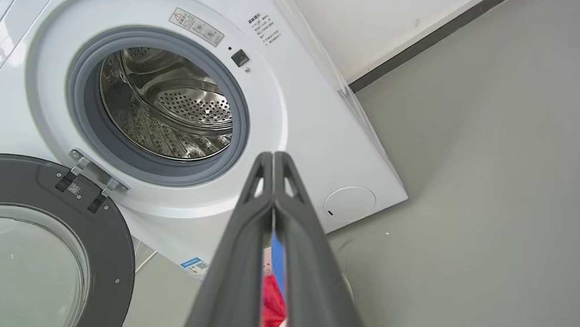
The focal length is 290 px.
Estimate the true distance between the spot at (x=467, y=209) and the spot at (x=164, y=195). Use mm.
635
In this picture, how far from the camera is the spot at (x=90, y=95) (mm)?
513
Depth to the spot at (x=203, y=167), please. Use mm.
617
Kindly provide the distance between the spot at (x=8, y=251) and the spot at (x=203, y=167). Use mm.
361
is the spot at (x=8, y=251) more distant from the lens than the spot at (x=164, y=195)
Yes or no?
no
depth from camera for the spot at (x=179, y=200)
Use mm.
652
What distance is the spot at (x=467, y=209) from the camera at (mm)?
588
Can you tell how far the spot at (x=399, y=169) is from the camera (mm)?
752
